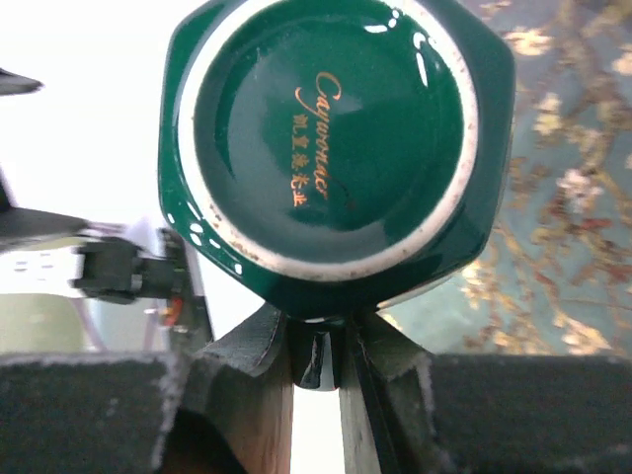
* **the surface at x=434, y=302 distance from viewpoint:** 0.297 meters.
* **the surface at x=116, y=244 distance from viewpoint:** 0.544 meters.
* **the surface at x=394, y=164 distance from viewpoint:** 0.089 meters.
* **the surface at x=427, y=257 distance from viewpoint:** 0.089 meters.
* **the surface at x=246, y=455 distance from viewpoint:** 0.053 meters.
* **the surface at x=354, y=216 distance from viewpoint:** 0.090 meters.
